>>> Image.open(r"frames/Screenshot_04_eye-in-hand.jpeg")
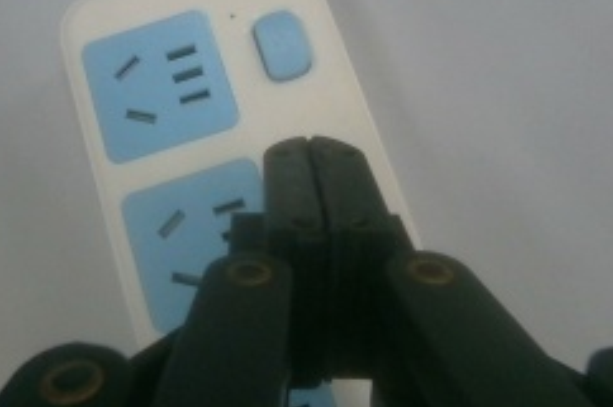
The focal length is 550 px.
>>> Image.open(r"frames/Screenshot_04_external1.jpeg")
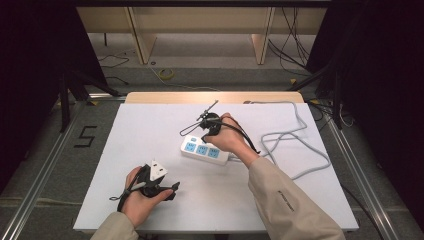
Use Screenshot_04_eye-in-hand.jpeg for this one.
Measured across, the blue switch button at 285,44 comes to 1.3 centimetres.
